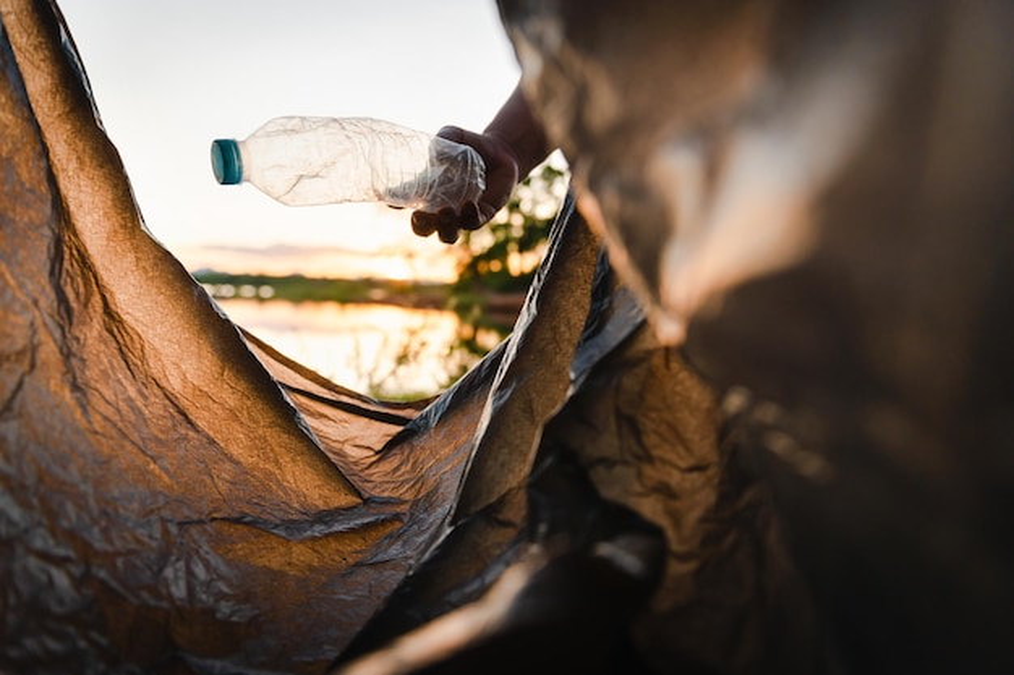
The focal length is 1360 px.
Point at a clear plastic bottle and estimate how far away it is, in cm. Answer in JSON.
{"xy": [350, 162], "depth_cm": 103.6}
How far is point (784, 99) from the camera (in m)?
0.688
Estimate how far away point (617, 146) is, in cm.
71.9
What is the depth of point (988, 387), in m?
0.677
